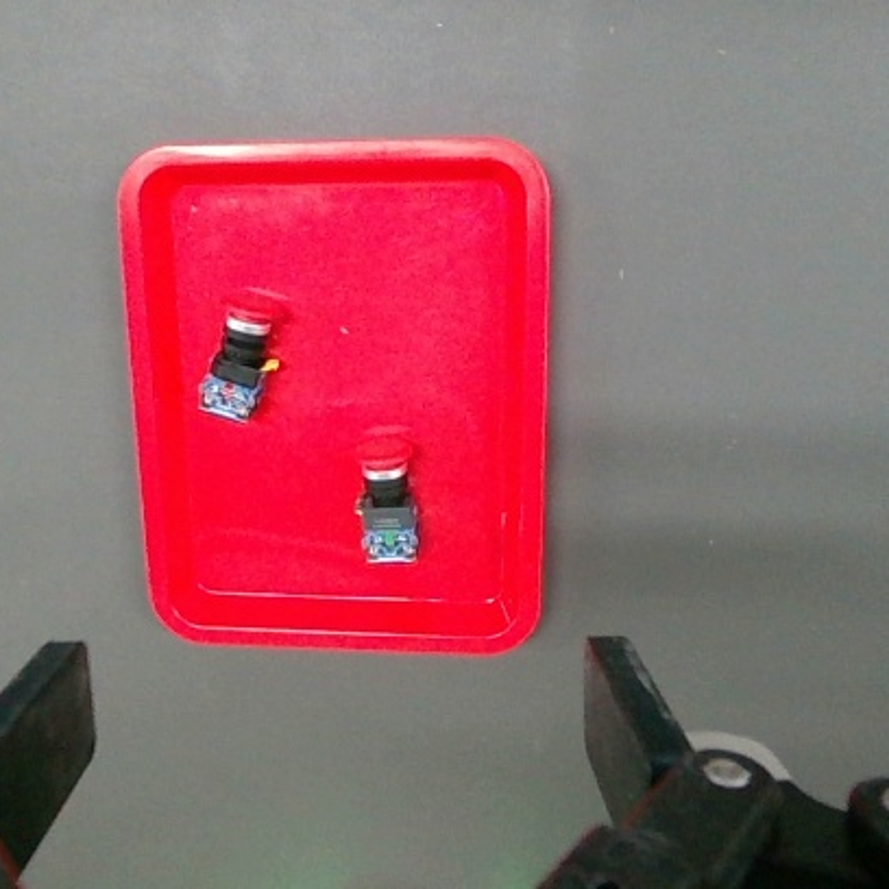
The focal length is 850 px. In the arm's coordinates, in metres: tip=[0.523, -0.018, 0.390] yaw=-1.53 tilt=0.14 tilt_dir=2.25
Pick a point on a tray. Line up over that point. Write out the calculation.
Tray: at (160, 500)
Where the gripper would land: (446, 367)
Error right in the picture ≈ -0.195 m
Error up in the picture ≈ -0.088 m
Picture right, in the arm's axes = (cos(yaw), sin(yaw)) = (cos(-1.53), sin(-1.53)) = (0.041, -0.999)
Picture up, in the arm's axes = (-sin(yaw), cos(yaw)) = (0.999, 0.041)
Move = error right × picture right + error up × picture up = -0.195 × (0.041, -0.999) + (-0.088) × (0.999, 0.041) = (-0.096, 0.191) m
Goal = tip + move = (0.523, -0.018) + (-0.096, 0.191) = (0.427, 0.173) m
Distance to move = √((-0.096)² + 0.191²) = 0.214 m
Lined up to begin with (within 0.02 m)? 0.214 ≥ 0.02, so no
